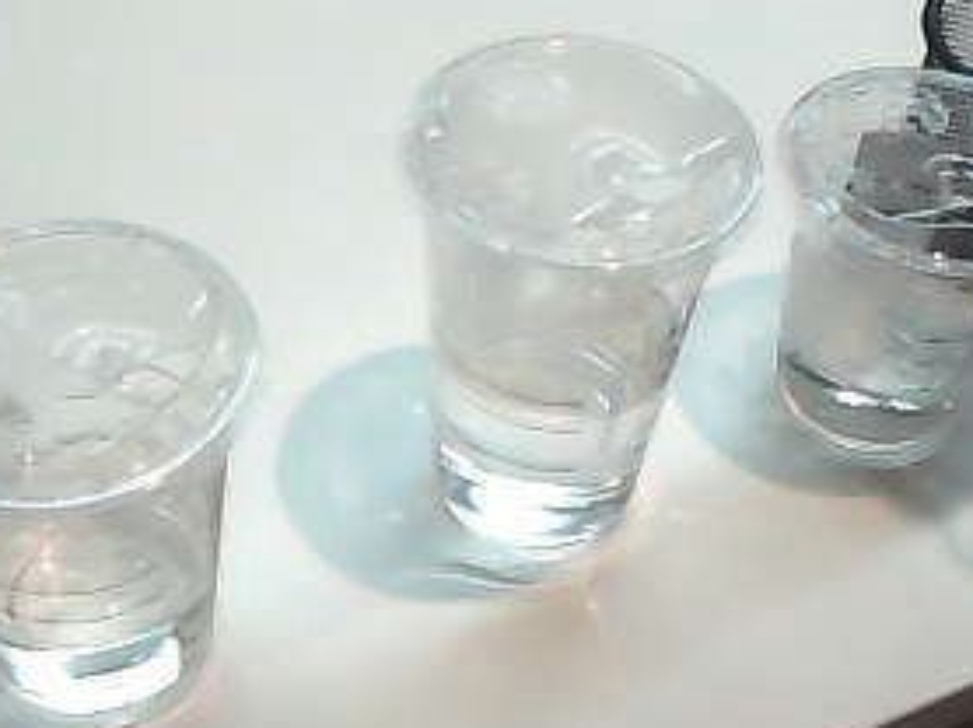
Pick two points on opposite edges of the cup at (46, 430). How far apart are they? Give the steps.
Real size ≈ 13.0 cm
Edge pixels: (2, 682), (83, 223)
Size in pixels = √((83 − 2)² + (682 − 223)²) = 466 px
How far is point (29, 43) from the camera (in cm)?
68.0
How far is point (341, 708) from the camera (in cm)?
45.8
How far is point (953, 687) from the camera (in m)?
0.475
